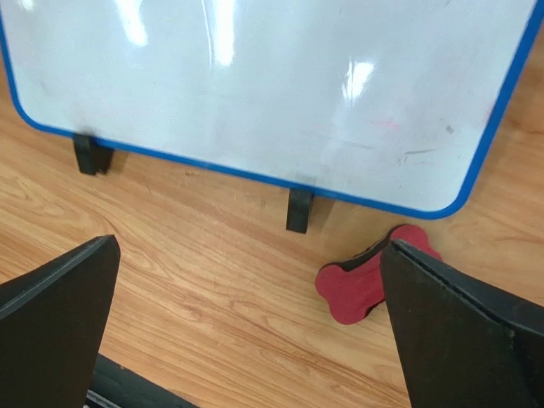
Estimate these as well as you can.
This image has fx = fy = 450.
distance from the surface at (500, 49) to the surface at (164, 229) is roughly 229 mm
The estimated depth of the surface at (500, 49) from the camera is 189 mm.
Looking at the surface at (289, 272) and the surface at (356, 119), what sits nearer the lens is the surface at (356, 119).
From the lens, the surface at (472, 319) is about 88 mm away.
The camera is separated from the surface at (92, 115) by 296 mm.
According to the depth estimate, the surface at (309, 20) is 212 mm from the camera.
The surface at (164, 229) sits 319 mm from the camera.
